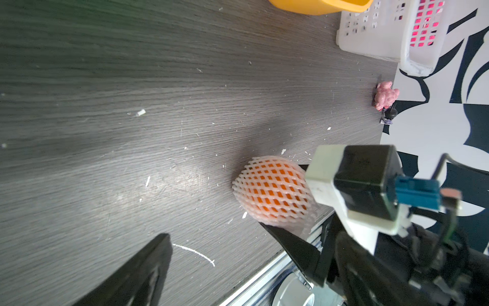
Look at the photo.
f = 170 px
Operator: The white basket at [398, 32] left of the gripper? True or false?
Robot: false
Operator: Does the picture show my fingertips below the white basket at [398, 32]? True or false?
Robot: true
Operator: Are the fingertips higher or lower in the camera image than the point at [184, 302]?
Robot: higher
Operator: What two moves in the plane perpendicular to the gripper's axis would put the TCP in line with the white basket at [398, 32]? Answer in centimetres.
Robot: right 18 centimetres, up 11 centimetres
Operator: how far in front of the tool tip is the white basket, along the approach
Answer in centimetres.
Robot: 18 centimetres
